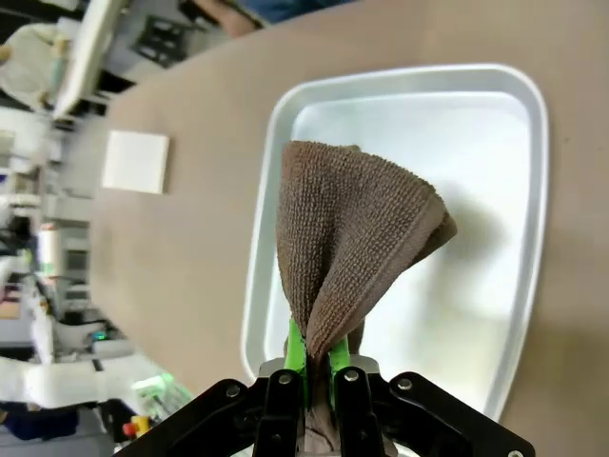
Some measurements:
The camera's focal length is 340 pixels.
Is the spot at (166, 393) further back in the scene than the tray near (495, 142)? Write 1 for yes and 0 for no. 1
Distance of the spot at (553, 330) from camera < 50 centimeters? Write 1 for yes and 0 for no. 1
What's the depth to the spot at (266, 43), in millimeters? 450 millimeters
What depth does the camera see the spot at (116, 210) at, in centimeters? 75.9 centimeters
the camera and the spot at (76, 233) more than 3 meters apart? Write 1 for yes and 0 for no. 0
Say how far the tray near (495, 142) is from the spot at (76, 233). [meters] 2.270 meters
